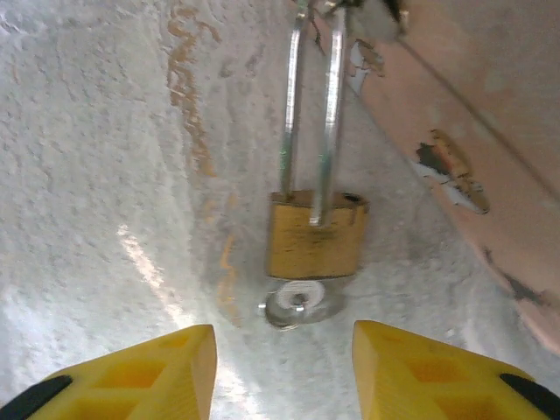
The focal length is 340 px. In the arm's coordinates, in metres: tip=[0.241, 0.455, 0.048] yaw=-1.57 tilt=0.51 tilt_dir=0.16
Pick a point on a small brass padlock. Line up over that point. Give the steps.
Small brass padlock: at (315, 238)
Where the gripper would land: (291, 315)
Error right in the image ≈ 0.009 m
Error up in the image ≈ 0.028 m
Image right, in the arm's axes = (cos(yaw), sin(yaw)) = (cos(-1.57), sin(-1.57)) = (0.001, -1.000)
Image up, in the arm's axes = (-sin(yaw), cos(yaw)) = (1.000, 0.001)
Move = error right × image right + error up × image up = 0.009 × (0.001, -1.000) + 0.028 × (1.000, 0.001) = (0.028, -0.009) m
Goal = tip + move = (0.241, 0.455) + (0.028, -0.009) = (0.269, 0.446) m
Length of the move = √(0.028² + (-0.009)²) = 0.029 m
Lined up to begin with (within 0.02 m)? 0.029 ≥ 0.02, so no
